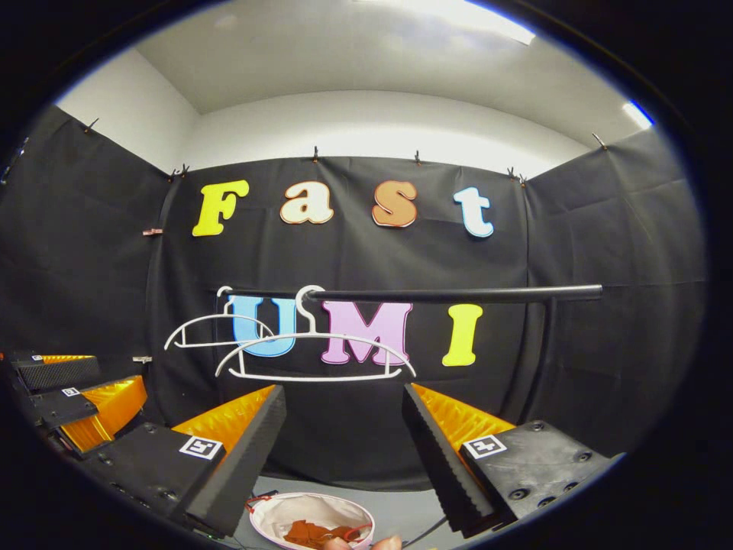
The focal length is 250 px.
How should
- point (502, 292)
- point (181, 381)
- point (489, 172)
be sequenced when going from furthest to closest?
point (489, 172), point (181, 381), point (502, 292)

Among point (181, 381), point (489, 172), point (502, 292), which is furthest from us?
point (489, 172)

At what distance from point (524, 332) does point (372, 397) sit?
0.79m

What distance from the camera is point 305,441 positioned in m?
0.88

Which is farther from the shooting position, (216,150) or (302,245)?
(216,150)

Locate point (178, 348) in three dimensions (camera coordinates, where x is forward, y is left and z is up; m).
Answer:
(0.844, 0.867, -0.389)

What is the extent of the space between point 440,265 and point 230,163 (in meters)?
1.25

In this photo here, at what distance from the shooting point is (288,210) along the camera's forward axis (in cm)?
100.8

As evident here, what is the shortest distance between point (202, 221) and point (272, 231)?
37.9 cm

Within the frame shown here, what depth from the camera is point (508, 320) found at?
3.228 feet

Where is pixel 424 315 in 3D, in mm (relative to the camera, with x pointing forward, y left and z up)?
(972, -238, -184)

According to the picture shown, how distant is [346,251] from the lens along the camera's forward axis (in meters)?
1.00

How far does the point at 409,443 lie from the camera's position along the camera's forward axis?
909mm

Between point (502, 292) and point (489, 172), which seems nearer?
point (502, 292)

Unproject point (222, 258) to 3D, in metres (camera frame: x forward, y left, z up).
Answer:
(0.942, 0.628, 0.086)

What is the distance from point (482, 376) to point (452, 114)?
199.2 centimetres

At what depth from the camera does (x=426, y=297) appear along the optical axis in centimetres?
29.2

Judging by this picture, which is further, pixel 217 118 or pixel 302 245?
pixel 217 118

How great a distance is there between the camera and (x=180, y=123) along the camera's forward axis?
117.3cm

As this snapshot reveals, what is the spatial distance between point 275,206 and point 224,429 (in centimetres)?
107.9

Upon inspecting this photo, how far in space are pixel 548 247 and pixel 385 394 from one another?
108.0 centimetres

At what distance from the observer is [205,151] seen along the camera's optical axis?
4.019 ft

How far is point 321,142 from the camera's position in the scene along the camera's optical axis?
1321 millimetres
